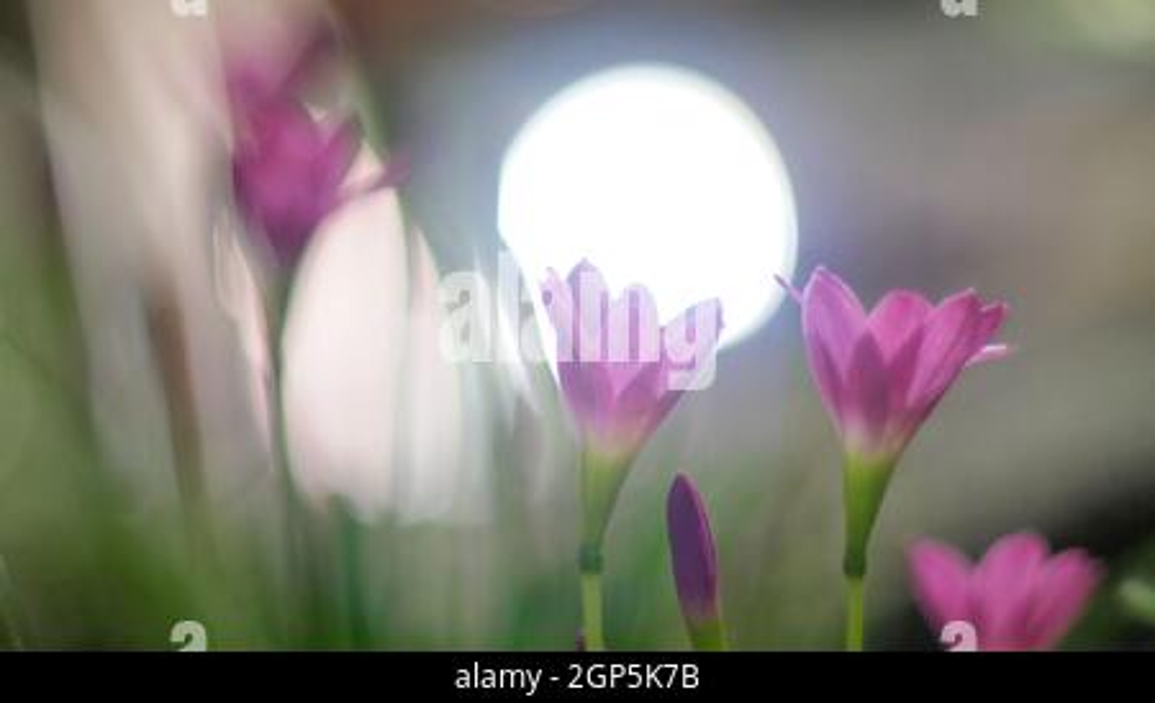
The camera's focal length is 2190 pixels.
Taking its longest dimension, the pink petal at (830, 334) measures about 28 millimeters.
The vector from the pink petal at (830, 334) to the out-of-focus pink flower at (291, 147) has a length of 106 millimeters.
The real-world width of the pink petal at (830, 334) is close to 10 millimeters.
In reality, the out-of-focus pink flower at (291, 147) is 39 millimeters wide.
